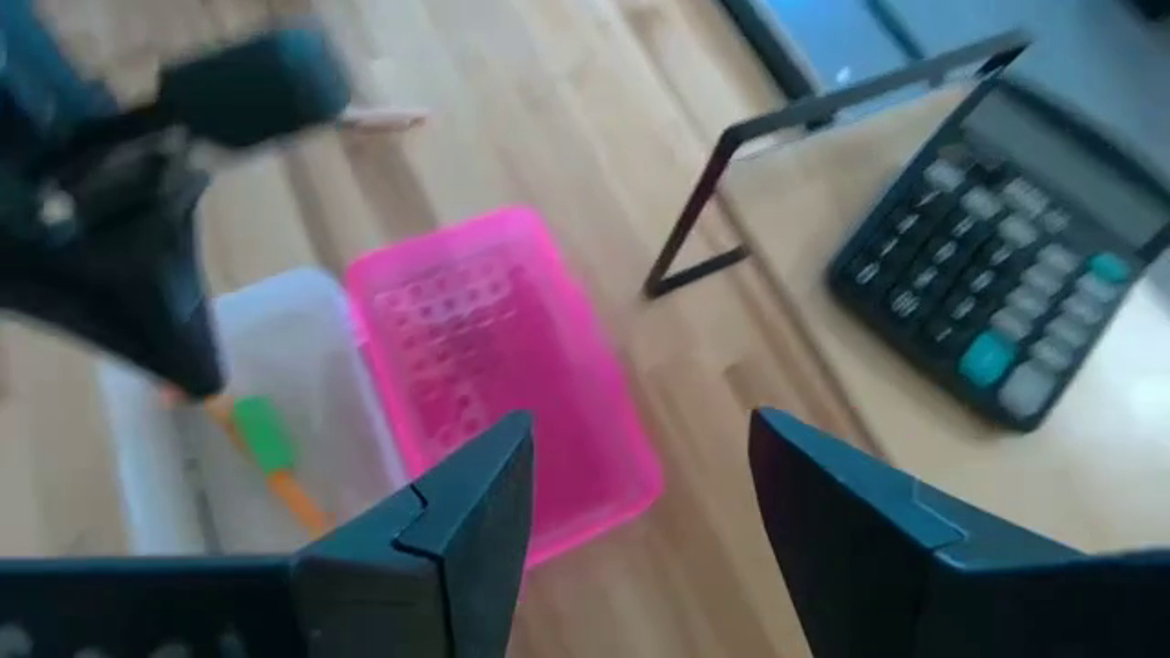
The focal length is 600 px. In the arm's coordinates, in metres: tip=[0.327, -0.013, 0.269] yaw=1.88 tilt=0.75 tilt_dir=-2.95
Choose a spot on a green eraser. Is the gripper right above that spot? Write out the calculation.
Green eraser: at (262, 434)
Where the gripper would land: (560, 530)
Gap right in the picture ≈ -0.181 m
Gap up in the picture ≈ 0.051 m
Picture right, in the arm's axes = (cos(yaw), sin(yaw)) = (cos(1.88), sin(1.88)) = (-0.304, 0.953)
Picture up, in the arm's axes = (-sin(yaw), cos(yaw)) = (-0.953, -0.304)
Move = gap right × picture right + gap up × picture up = -0.181 × (-0.304, 0.953) + 0.051 × (-0.953, -0.304) = (0.006, -0.188) m
Goal = tip + move = (0.327, -0.013) + (0.006, -0.188) = (0.333, -0.201) m
Length of the move = √(0.006² + (-0.188)²) = 0.188 m
Lined up (within 0.02 m)? 0.188 ≥ 0.02, so no
